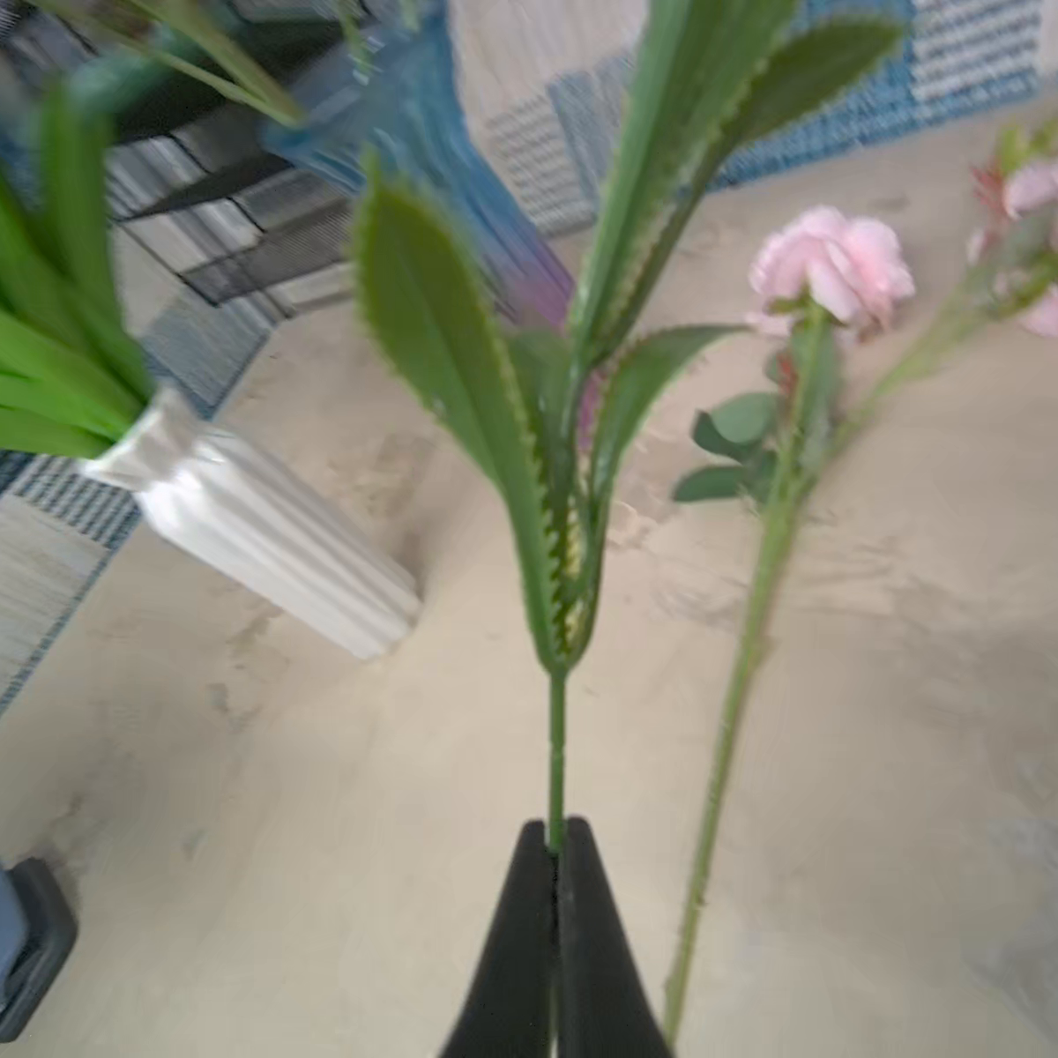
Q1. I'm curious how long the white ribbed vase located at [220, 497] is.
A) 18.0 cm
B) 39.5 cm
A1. A

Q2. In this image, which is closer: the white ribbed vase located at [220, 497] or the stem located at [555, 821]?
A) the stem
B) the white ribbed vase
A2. A

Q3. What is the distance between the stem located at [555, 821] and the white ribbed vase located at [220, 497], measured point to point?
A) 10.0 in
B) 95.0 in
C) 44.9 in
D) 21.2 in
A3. A

